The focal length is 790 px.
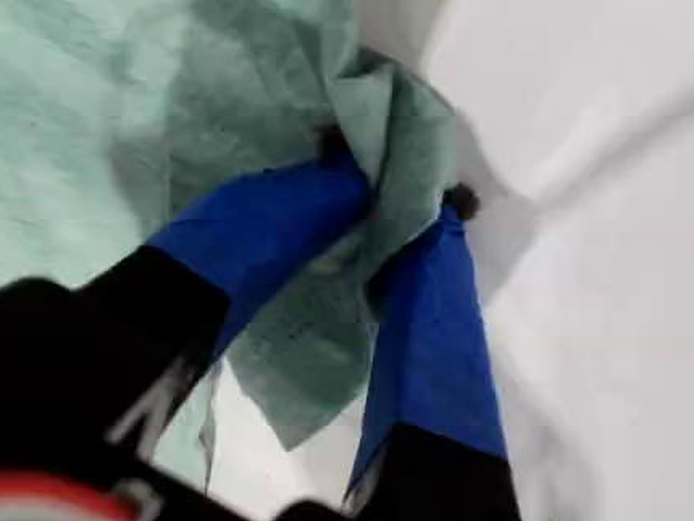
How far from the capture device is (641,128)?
14.3 cm

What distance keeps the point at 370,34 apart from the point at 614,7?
0.152 feet

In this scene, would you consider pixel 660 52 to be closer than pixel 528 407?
Yes

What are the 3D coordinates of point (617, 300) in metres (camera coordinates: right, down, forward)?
(0.057, 0.009, 0.165)

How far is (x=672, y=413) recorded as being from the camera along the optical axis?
6.83 inches

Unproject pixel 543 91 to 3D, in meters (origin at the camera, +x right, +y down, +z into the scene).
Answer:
(0.037, -0.032, 0.148)

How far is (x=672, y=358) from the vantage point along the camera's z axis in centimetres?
16.6

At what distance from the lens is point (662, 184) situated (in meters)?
0.15

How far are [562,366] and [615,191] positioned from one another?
0.05m

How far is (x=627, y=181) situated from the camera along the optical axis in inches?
5.90

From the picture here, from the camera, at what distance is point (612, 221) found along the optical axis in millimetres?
156

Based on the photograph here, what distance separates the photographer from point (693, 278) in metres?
0.15

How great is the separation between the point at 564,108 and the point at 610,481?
97mm

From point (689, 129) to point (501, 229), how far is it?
0.143ft

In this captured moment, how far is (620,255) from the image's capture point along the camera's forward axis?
159 mm

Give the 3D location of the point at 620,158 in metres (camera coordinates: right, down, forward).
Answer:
(0.052, -0.019, 0.148)

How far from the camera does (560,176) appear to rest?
155 millimetres

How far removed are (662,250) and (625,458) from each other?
0.06 m

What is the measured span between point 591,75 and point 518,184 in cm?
2.7

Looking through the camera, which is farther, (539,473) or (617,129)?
(539,473)
